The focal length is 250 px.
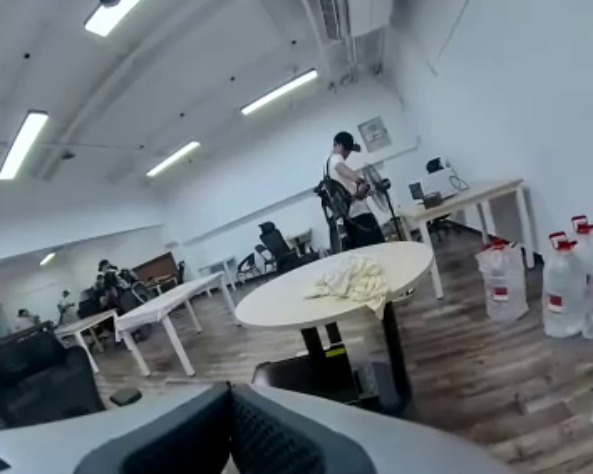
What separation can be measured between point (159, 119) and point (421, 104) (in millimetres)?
4474

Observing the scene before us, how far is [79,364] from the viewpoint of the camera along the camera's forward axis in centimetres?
84.3

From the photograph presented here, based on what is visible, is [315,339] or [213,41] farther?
[213,41]

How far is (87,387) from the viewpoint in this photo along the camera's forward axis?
31.67 inches

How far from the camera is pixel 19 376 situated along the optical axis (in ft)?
1.992

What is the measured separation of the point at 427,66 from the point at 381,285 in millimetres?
3574

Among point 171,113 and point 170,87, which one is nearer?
point 170,87

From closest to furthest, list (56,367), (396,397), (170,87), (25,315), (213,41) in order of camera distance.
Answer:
(56,367), (396,397), (213,41), (170,87), (25,315)

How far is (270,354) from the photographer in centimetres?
233.0

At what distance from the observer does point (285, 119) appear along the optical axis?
5292 millimetres

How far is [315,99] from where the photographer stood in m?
5.134

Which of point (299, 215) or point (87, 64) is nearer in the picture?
point (87, 64)

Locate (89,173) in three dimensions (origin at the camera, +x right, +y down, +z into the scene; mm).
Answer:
(-4267, -1477, 4093)

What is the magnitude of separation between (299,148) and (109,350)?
578.5 centimetres

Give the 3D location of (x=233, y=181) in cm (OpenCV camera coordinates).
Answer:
(-143.0, -131.8, 571.5)

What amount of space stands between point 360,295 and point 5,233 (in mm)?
4934

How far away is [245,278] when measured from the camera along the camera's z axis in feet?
19.864

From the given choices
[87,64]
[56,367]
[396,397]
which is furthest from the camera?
[87,64]

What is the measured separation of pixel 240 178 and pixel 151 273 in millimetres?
3617

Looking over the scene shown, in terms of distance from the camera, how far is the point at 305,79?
368.3 centimetres

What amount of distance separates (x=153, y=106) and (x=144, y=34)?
4.644 feet

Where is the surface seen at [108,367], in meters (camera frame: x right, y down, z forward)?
(-2.873, 2.085, 2.894)

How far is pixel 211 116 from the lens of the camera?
458.7 cm
